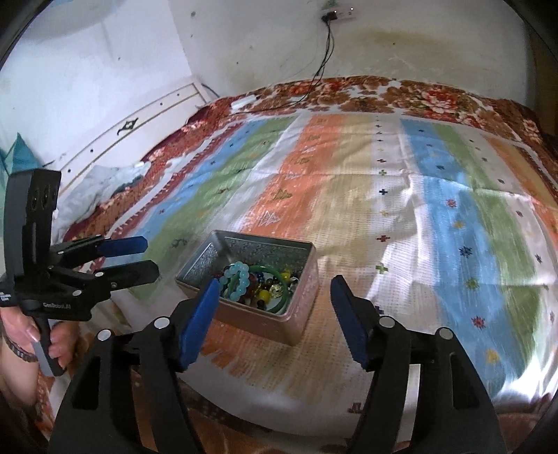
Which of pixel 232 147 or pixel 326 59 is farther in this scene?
pixel 326 59

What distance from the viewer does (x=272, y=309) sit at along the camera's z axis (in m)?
0.24

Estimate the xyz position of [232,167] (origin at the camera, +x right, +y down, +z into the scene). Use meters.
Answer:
(-0.121, -0.162, 0.542)

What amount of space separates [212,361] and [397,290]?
0.22 metres

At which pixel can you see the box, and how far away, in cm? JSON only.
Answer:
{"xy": [296, 321], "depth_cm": 18.8}

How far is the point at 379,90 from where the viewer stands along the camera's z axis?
74.2cm

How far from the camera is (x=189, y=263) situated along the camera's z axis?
0.792 ft

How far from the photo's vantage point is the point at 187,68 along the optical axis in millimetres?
1032

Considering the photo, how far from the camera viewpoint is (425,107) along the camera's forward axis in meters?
0.62

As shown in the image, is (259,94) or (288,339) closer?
(288,339)

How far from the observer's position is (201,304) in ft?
0.29

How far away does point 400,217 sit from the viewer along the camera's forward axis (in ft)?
0.98

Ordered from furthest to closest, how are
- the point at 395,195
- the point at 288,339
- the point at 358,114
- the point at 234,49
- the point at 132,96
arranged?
the point at 234,49
the point at 132,96
the point at 358,114
the point at 395,195
the point at 288,339

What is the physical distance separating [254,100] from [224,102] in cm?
19.4

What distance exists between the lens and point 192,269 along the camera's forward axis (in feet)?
0.80

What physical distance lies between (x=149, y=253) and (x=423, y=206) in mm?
509

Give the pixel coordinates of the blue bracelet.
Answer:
(237, 279)

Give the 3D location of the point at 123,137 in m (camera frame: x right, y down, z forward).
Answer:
(-0.759, -0.448, 0.782)

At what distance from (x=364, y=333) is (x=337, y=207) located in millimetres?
300
